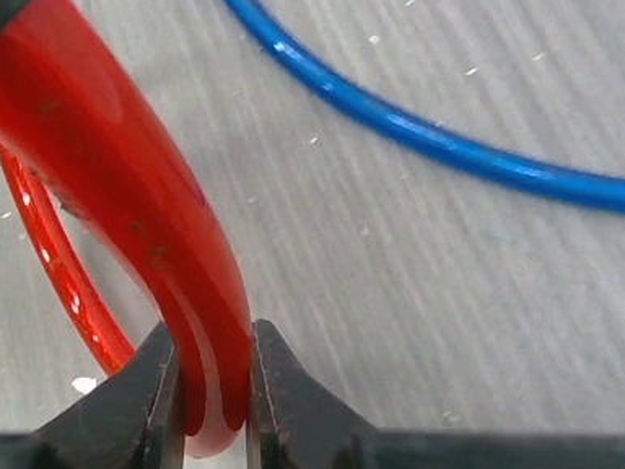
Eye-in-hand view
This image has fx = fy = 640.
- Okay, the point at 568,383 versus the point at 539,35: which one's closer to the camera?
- the point at 568,383
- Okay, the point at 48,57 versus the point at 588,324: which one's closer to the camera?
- the point at 48,57
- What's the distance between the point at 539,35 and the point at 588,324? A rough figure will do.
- about 12 cm
